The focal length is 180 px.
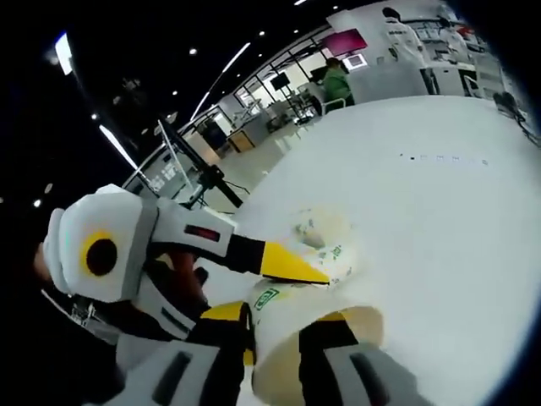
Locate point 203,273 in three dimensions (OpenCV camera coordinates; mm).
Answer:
(-183, 154, 437)

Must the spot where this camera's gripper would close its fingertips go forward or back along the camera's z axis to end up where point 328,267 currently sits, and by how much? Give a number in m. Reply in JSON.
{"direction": "forward", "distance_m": 0.076}

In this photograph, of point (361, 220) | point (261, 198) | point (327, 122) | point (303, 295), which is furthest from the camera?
point (327, 122)

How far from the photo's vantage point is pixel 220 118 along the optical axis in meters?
5.272

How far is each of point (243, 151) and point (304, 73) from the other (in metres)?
3.009

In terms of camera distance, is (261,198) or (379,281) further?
(261,198)

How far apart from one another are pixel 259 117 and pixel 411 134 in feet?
16.257

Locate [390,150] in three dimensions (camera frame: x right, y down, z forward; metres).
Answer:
(0.304, -0.167, 0.356)

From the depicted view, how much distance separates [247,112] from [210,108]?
5.316 feet

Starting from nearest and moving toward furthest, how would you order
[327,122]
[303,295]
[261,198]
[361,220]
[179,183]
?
1. [303,295]
2. [361,220]
3. [261,198]
4. [327,122]
5. [179,183]

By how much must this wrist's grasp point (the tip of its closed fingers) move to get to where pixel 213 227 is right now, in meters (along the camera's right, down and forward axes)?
(-0.050, -0.048, -0.013)

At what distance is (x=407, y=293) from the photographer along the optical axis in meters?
0.159

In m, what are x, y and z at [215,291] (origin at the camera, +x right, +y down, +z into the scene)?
(-0.129, 0.175, 0.375)

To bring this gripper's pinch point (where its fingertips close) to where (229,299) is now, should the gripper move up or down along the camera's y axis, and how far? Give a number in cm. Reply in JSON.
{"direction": "down", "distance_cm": 11.6}

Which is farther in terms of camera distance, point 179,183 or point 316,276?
point 179,183

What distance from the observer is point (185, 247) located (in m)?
0.114

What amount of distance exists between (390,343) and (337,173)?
390 mm

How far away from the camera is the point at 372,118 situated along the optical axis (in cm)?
53.5

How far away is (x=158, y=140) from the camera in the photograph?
4.485 metres

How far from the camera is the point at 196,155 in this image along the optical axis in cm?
58.8

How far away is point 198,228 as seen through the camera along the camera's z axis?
4.56 inches

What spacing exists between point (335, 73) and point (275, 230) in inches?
85.23

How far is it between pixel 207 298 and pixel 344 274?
322 mm

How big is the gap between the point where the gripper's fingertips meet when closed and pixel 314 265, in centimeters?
9.2

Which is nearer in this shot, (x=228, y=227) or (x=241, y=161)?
(x=228, y=227)

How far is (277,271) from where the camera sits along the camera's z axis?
4.17 inches

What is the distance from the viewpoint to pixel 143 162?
4340 millimetres
